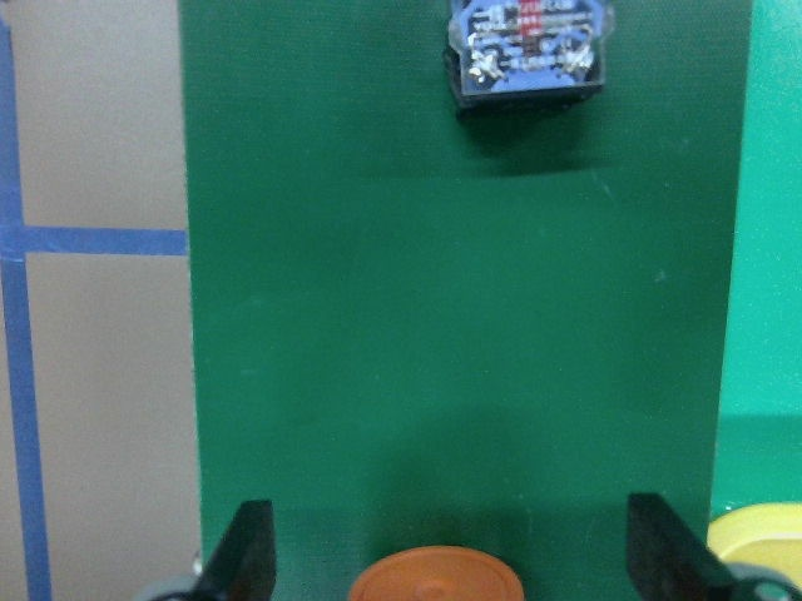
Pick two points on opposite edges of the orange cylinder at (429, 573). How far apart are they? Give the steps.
Actual span ≈ 4.4 cm
Edge pixels: (361, 573), (515, 573)
Span in the image = 515 − 361 = 154 px
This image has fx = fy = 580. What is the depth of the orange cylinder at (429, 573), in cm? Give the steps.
Depth = focal length × actual span / span in the image = 580 × 4.4 / 154 = 16.6 cm
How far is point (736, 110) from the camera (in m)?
0.153
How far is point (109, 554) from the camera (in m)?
0.242
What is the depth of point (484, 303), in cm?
16.1
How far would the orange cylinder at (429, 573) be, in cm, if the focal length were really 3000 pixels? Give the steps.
Depth = focal length × actual span / span in the image = 3000 × 4.4 / 154 = 85.7 cm
